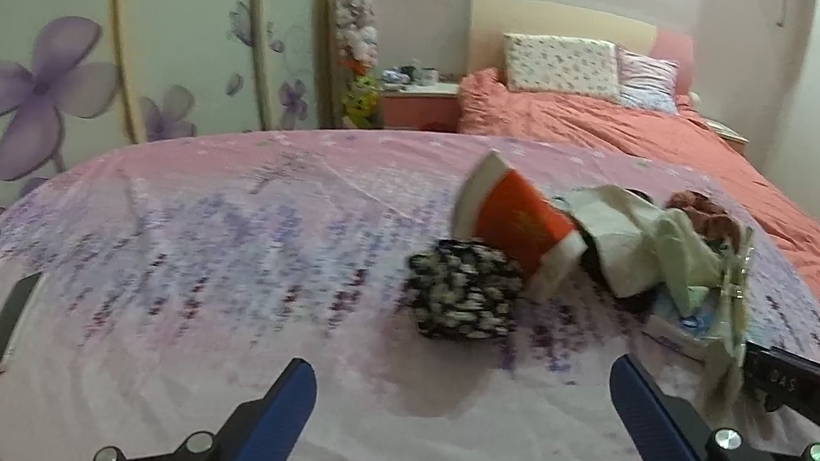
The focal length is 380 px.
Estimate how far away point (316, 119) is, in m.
1.995
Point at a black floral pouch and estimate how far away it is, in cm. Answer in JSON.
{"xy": [465, 291], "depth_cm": 20.1}
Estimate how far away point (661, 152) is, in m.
1.348
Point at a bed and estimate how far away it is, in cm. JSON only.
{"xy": [623, 118], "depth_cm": 166.0}
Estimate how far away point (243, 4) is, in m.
1.030
